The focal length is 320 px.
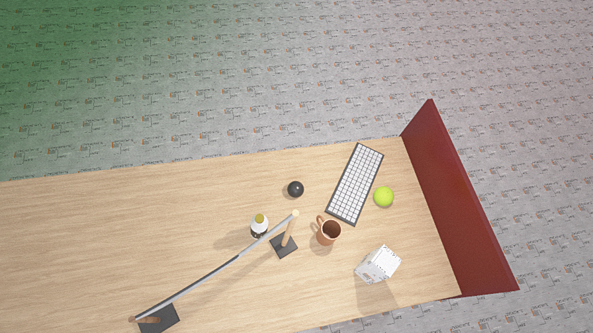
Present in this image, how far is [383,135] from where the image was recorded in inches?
88.48

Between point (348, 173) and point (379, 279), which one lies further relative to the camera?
point (348, 173)

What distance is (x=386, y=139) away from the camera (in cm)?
143.1

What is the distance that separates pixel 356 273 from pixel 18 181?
1266 millimetres

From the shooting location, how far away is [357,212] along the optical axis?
1.240 metres

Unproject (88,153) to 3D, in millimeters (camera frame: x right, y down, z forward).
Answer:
(-1257, -78, 1925)

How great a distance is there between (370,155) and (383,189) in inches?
7.36

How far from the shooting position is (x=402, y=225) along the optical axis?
1257mm

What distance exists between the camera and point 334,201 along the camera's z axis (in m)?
1.249

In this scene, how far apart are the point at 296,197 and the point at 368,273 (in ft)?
1.227

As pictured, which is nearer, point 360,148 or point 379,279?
point 379,279

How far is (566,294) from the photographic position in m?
1.900

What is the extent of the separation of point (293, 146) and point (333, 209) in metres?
0.952

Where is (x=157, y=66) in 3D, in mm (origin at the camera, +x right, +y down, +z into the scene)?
(-989, -716, 2275)

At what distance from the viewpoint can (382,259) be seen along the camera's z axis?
98.5cm

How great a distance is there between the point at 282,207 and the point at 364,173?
0.368 metres

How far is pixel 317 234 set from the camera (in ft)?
3.838

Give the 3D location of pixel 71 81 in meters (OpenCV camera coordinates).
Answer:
(-1.507, -0.569, 2.133)

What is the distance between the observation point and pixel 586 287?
76.10 inches

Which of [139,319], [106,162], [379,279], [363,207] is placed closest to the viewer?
[139,319]

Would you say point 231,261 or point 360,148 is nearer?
point 231,261

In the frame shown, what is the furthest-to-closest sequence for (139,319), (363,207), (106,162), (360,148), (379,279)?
(106,162), (360,148), (363,207), (379,279), (139,319)

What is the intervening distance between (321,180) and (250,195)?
29.3 centimetres
